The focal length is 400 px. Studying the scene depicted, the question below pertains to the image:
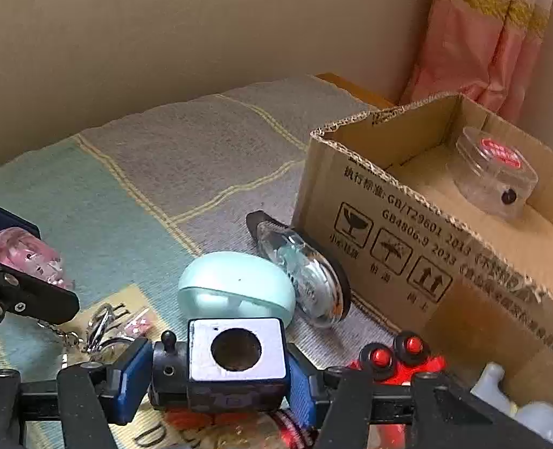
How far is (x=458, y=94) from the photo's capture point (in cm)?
34.8

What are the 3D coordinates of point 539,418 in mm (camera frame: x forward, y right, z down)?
(132, 119, 79)

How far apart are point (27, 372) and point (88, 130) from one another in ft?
0.714

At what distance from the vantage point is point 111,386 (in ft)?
0.295

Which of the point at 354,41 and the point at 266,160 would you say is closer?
the point at 266,160

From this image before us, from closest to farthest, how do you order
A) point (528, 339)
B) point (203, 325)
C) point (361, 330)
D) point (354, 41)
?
point (203, 325) → point (528, 339) → point (361, 330) → point (354, 41)

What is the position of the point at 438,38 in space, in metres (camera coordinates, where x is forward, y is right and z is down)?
(0.668, 0.321, -0.357)

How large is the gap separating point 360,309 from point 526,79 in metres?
0.738

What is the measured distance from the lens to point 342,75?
2.091ft

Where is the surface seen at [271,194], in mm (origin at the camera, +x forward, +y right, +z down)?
(280, -4, -21)

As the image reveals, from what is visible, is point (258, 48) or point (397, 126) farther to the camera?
point (258, 48)

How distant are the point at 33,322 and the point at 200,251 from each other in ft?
0.338

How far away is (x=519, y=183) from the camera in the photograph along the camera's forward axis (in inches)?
11.21

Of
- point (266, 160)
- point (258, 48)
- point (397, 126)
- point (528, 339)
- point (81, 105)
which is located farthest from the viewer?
point (258, 48)

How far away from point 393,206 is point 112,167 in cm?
19.6

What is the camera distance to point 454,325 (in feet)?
0.587

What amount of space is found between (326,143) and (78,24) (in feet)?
0.871

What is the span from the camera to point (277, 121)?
0.358 m

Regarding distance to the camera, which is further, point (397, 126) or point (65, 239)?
point (397, 126)

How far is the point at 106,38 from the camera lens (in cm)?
32.7

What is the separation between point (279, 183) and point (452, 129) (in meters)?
0.201

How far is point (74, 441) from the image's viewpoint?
0.056m

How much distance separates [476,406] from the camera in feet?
0.244
